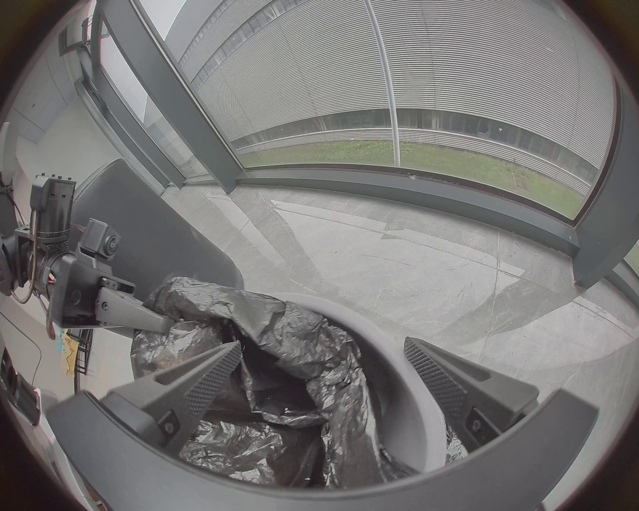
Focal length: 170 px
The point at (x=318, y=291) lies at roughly 15.5 in from the camera.
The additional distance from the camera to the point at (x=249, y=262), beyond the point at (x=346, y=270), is 4.8 in.
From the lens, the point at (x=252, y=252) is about 21.4 in away.
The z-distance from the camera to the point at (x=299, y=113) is 18.1 in.
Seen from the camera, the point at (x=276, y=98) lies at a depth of 17.2 in.
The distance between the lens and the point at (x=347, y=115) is 15.7 in.
